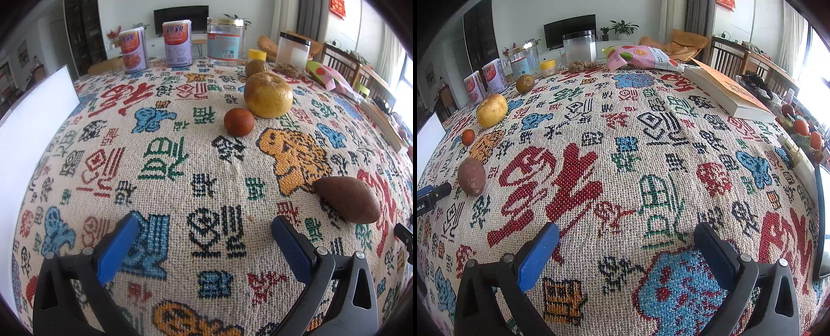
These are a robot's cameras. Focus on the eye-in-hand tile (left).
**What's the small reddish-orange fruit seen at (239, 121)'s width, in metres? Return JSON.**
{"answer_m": 0.033}

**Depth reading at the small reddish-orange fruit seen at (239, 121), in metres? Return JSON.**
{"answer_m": 0.149}

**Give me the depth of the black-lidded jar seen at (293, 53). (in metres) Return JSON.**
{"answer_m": 0.271}

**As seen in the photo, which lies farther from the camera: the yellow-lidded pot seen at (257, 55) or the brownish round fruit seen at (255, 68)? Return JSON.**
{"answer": "yellow-lidded pot"}

